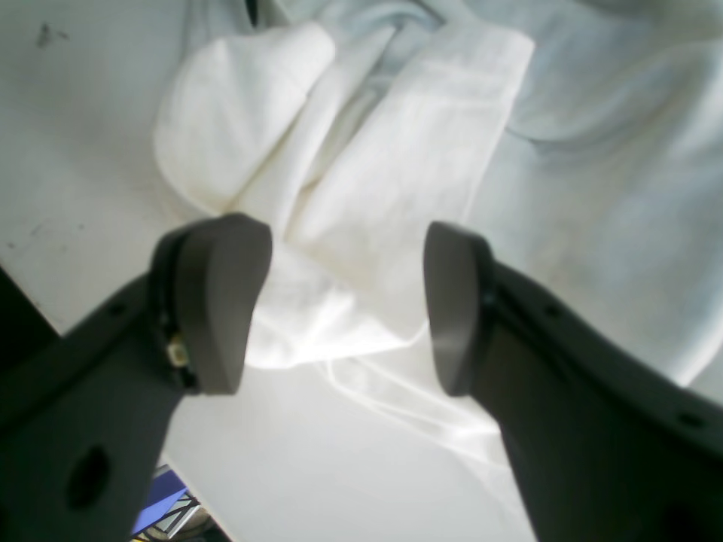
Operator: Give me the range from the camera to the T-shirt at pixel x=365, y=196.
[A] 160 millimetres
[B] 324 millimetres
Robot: [A]
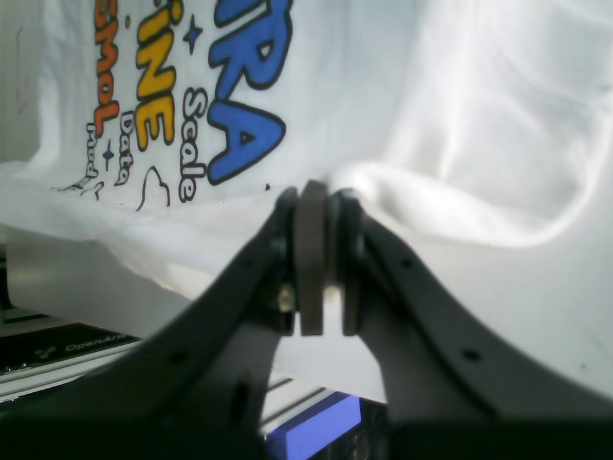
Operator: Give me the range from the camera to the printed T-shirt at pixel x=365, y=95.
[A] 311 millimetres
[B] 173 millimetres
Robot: [B]
